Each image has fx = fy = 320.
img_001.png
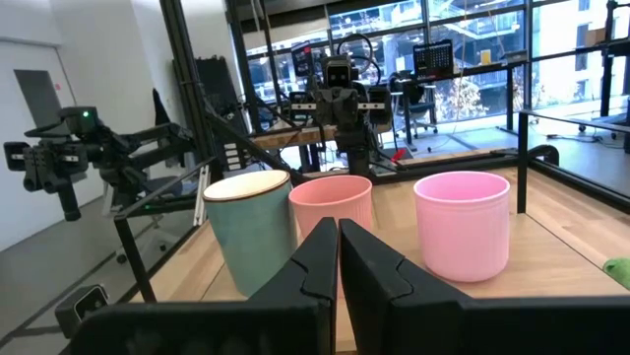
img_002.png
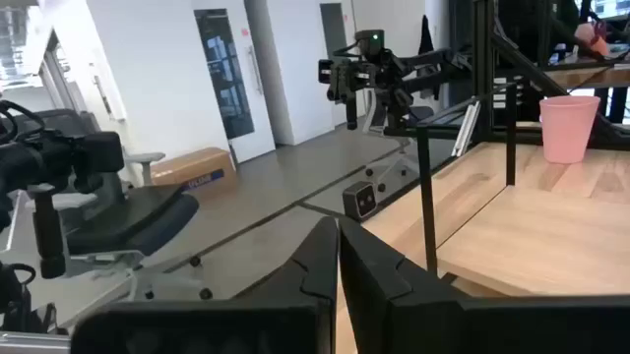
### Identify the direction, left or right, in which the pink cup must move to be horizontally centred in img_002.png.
left

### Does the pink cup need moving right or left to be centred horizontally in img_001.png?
left

